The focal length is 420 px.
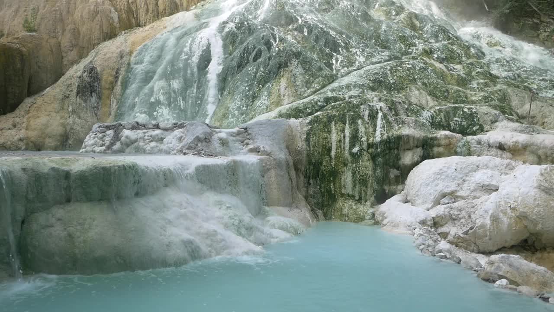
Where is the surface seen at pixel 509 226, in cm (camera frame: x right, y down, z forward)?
(457, 139, 820)

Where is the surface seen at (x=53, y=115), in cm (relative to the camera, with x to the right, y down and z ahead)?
(-973, -176, 1816)

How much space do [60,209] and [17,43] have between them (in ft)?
56.7

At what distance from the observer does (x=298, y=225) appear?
10.5 m

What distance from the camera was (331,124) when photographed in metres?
12.7

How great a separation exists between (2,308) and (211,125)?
24.8 ft

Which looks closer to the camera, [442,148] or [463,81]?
[442,148]

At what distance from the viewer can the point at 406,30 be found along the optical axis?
21.2 meters

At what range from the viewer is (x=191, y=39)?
19828 millimetres

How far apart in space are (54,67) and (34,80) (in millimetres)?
1541

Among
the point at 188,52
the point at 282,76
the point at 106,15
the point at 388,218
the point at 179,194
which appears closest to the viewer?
the point at 179,194

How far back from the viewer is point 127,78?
63.0ft

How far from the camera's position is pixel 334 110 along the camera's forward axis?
510 inches

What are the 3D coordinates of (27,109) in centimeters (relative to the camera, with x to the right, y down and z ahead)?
(-1118, -208, 1869)

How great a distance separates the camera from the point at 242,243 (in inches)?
327

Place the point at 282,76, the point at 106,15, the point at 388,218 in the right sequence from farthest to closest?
the point at 106,15 > the point at 282,76 > the point at 388,218

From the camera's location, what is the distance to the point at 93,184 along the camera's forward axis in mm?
6895

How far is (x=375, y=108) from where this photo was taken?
41.4 feet

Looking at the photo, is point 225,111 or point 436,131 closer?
point 436,131

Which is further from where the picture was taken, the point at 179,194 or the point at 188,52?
the point at 188,52

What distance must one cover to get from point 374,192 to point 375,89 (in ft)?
16.9

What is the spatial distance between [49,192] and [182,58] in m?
13.7

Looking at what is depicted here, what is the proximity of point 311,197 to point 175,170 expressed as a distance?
16.5 ft
